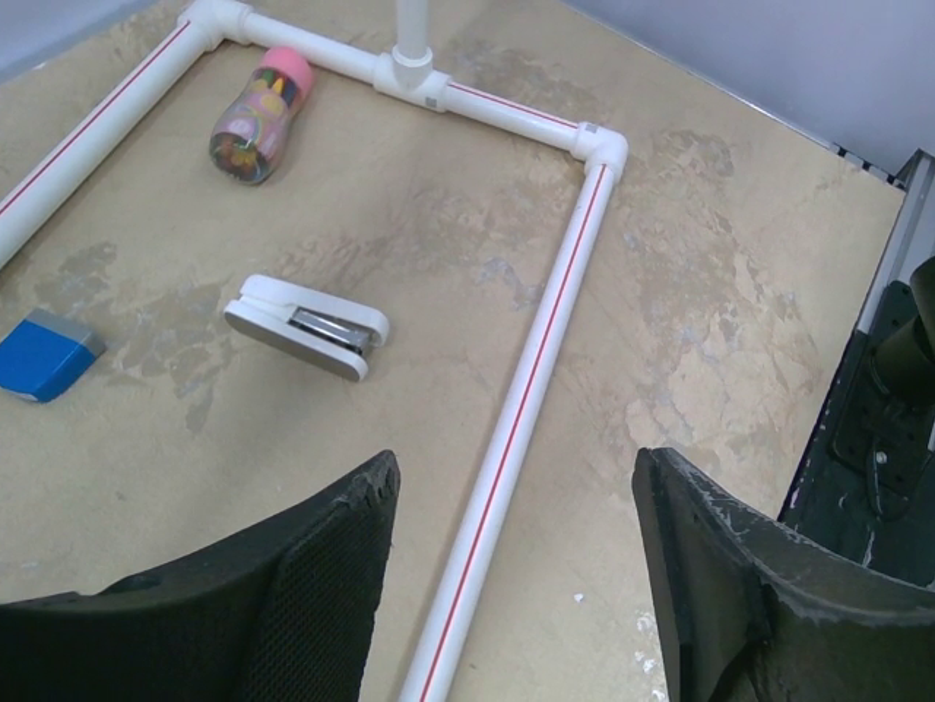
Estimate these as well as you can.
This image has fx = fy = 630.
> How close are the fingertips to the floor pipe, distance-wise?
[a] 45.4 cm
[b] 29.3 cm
b
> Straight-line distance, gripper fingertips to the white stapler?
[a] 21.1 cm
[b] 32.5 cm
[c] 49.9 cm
b
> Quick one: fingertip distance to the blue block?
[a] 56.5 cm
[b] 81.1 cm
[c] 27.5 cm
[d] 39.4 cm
d
